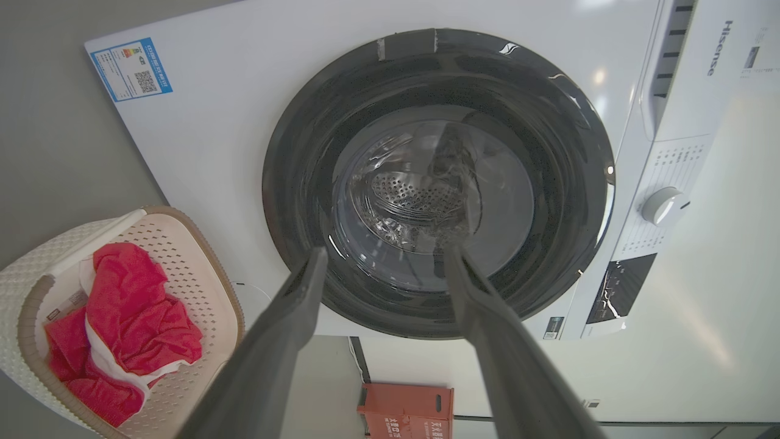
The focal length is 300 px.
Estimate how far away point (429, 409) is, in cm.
101.0
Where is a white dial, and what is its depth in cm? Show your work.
Location: (663, 206)
Edge pixels: (653, 223), (676, 189)
Apparent span = √((676 - 653)² + (223 - 189)²) = 41 px
Real span ≈ 5.4 cm
Distance = focal length × real span / apparent span = 300 × 5.4 / 41 = 39.5 cm
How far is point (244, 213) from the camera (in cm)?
49.7
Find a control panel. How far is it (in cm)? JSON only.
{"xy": [621, 286], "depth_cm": 49.0}
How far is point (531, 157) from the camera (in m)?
0.376
